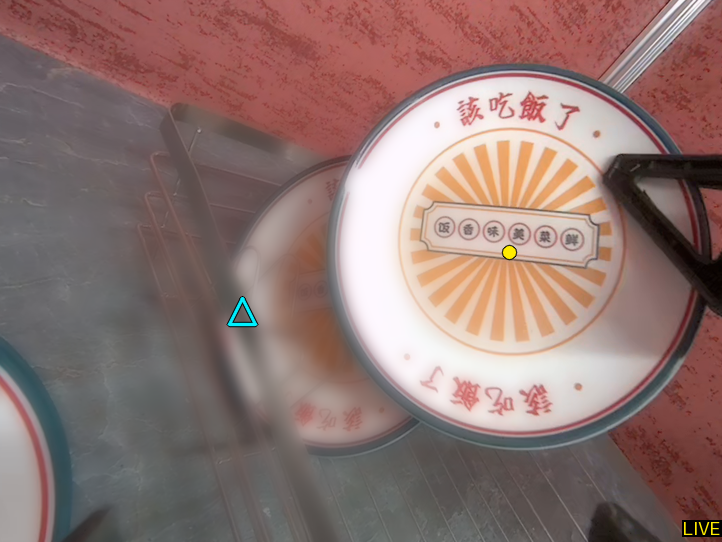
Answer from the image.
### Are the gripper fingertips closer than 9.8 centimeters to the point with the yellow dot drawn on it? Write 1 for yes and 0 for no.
0

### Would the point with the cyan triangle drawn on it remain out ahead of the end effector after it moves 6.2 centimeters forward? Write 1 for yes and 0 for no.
1

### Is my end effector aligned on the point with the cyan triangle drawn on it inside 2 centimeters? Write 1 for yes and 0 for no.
0

